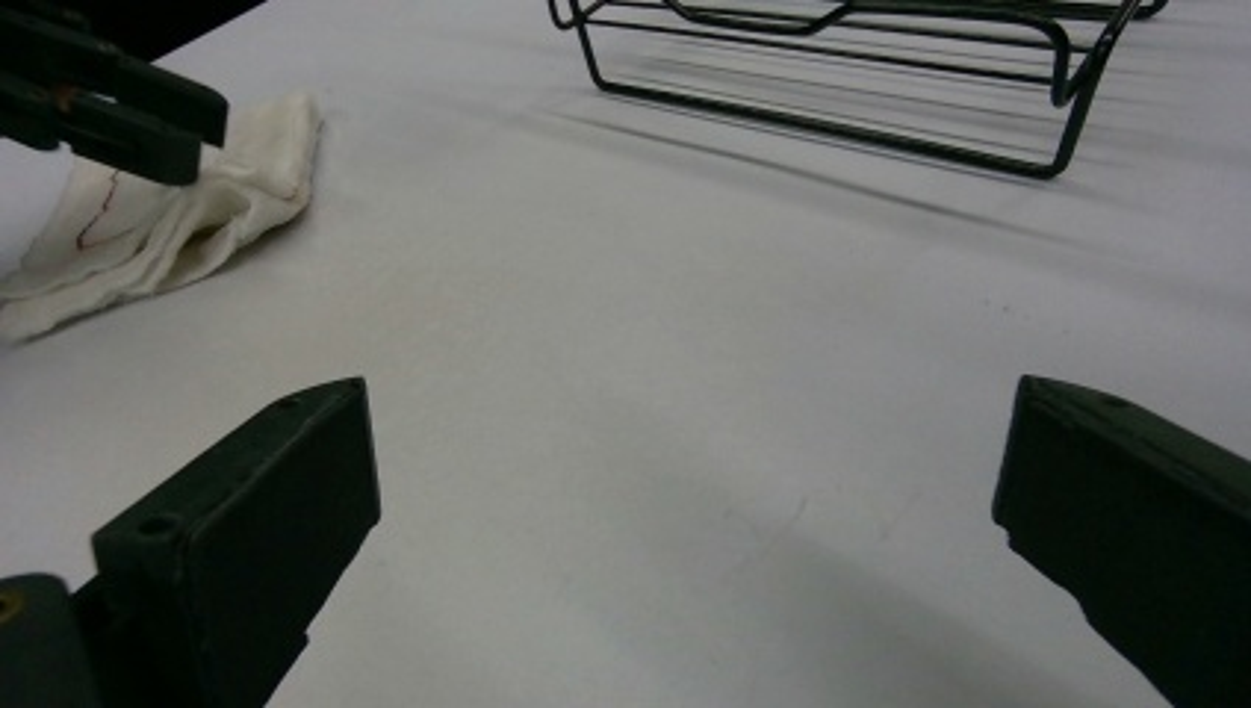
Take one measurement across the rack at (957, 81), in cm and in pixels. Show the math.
Real size ~ 19.3 cm
Opposite edges: (603, 89), (1096, 89)
Apparent size = 1096 - 603 = 493 px
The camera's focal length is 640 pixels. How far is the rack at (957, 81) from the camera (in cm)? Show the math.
Depth = focal length * real size / apparent size = 640 * 19.3 / 493 = 25.1 cm
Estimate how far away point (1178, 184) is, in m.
0.19
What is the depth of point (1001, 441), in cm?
14.9
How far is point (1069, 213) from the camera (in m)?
0.19
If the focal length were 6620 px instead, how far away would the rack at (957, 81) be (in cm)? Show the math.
Depth = focal length * real size / apparent size = 6620 * 19.3 / 493 = 259.2 cm
